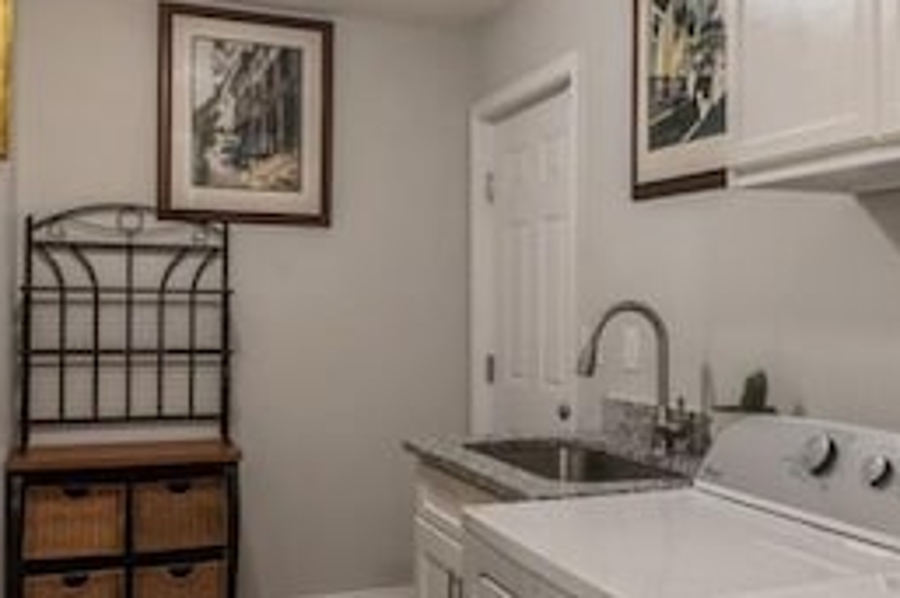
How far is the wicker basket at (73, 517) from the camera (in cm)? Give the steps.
Edge pixels: (22, 522), (125, 522)
True span ~ 33.7 cm
Span in pixels = 125 - 22 = 103 px
Focal length ~ 1010 px
Distance from the camera = focal length * true span / span in pixels = 1010 * 33.7 / 103 = 330.5 cm
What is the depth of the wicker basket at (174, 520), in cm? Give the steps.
Edge pixels: (130, 514), (230, 514)
True span ~ 33.6 cm
Span in pixels = 230 - 130 = 100 px
Distance from the camera = focal length * true span / span in pixels = 1010 * 33.6 / 100 = 339.4 cm
